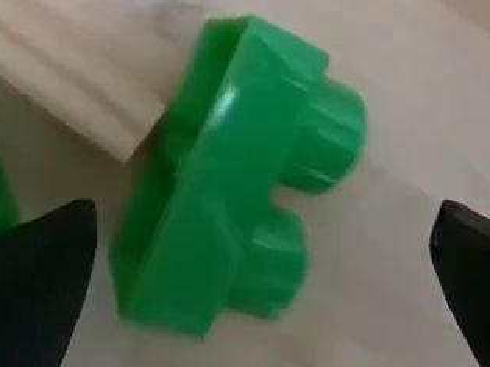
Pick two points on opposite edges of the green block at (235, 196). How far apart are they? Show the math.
True size: about 6.6 cm
Opposite edges: (177, 330), (303, 42)
Apparent size = sqrt((303 - 177)^2 + (330 - 42)^2) = 314 px
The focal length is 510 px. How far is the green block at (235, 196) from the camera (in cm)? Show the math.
Depth = focal length * true size / apparent size = 510 * 6.6 / 314 = 10.7 cm
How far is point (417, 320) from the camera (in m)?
0.15
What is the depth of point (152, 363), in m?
0.14
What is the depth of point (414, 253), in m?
0.15
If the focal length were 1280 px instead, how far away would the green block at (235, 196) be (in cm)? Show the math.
Depth = focal length * true size / apparent size = 1280 * 6.6 / 314 = 26.9 cm
